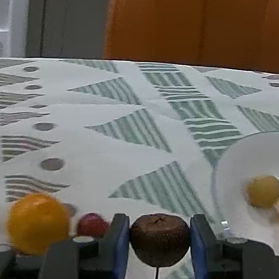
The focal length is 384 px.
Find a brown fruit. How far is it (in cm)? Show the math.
Position in the image: (159, 241)
Edges: (145, 214), (176, 264)
Size in the image = sqrt((176 - 145)**2 + (264 - 214)**2) = 59 px
True size ~ 2.2 cm
Depth = focal length * true size / size in the image = 384 * 2.2 / 59 = 14.3 cm
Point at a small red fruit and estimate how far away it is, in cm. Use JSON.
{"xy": [92, 225], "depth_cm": 23.2}
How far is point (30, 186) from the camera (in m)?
0.270
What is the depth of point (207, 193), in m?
0.309
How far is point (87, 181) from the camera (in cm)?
28.8
